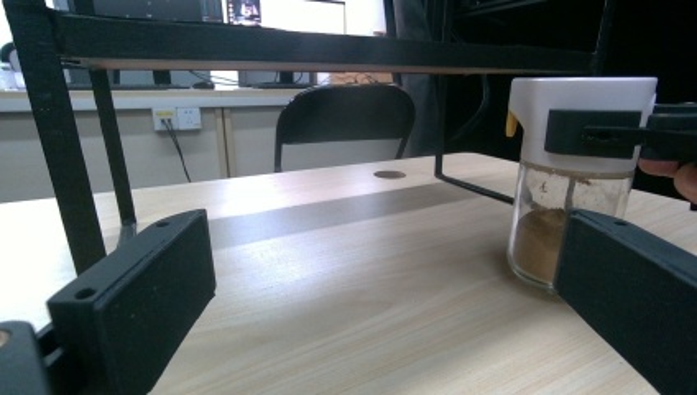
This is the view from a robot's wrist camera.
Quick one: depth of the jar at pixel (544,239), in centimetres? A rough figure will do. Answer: around 27 cm
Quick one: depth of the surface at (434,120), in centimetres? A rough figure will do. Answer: around 162 cm
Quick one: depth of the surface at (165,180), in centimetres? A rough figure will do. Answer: around 150 cm
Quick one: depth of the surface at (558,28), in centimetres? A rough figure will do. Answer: around 119 cm
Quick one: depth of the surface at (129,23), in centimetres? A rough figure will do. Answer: around 20 cm
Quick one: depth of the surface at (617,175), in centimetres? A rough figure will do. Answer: around 24 cm
